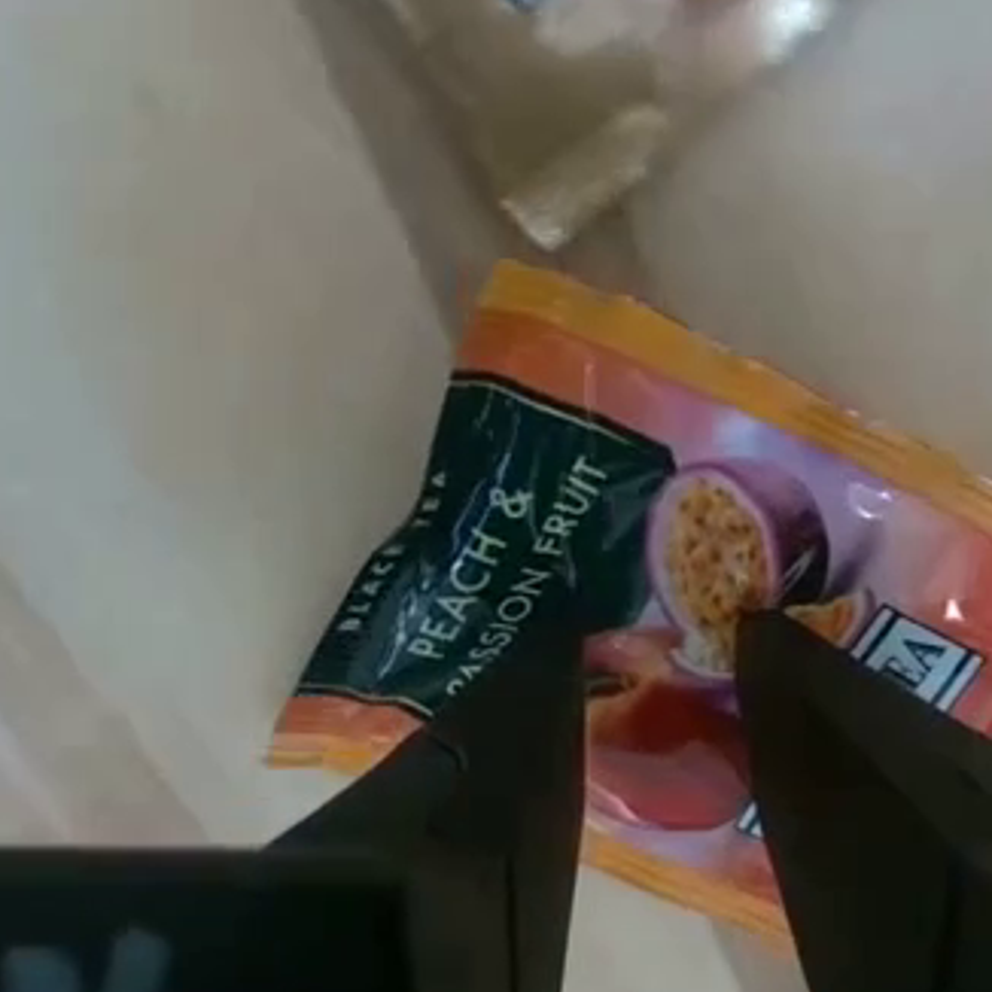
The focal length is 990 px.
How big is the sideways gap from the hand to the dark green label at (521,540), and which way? left by 0.015 m
